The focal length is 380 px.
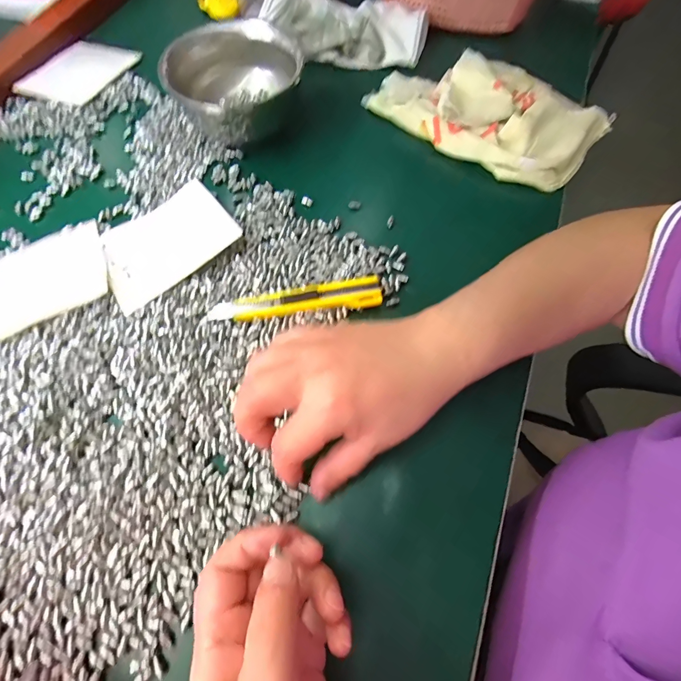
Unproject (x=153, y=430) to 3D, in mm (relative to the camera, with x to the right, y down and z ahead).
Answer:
(-128, 62, 264)

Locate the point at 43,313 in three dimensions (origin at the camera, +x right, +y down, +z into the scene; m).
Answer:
(-0.232, -0.021, 0.302)

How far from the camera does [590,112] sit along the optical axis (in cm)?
34.3

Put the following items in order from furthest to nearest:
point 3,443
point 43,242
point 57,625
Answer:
point 43,242, point 3,443, point 57,625

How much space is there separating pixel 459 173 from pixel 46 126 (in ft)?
1.42

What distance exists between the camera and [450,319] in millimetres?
231

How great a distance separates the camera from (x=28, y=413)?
0.862 feet

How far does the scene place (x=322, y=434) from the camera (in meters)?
0.20

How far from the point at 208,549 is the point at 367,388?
0.468 ft

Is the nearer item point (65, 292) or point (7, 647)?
point (7, 647)

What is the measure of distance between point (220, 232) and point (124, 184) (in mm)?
130

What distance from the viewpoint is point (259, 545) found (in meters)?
0.20

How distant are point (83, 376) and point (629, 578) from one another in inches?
14.11

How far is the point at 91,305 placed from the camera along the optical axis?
0.30m

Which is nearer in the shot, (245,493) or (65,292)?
(245,493)

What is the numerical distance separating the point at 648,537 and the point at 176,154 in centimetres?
46.5

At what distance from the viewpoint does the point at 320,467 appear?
0.764 feet

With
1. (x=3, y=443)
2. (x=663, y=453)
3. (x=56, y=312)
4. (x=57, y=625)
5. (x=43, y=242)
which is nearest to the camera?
(x=663, y=453)

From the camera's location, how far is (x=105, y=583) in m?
0.23

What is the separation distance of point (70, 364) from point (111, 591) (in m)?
0.15

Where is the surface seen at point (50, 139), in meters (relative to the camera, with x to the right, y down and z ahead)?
(-0.297, -0.206, 0.395)

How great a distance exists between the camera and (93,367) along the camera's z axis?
277 mm

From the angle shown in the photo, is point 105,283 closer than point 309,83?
Yes
